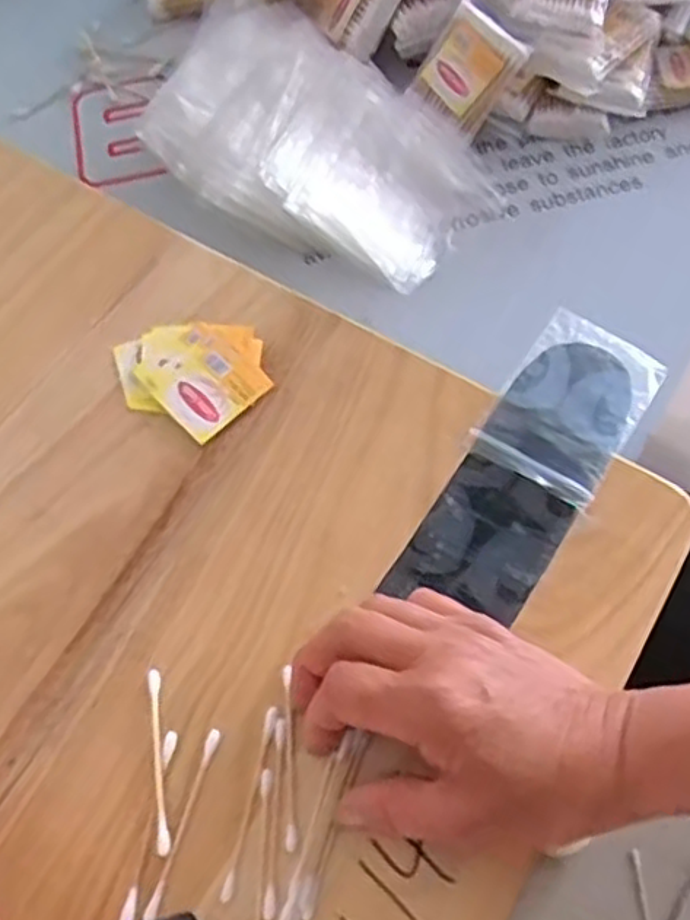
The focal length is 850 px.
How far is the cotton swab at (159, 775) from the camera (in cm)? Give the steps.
Endpoints: (153, 668), (163, 859)
Physical span: about 7.9 cm
Span in pixels = sqrt((163 - 153)^2 + (859 - 668)^2) = 191 px
Distance = focal length * physical span / span in pixels = 850 * 7.9 / 191 = 35.2 cm
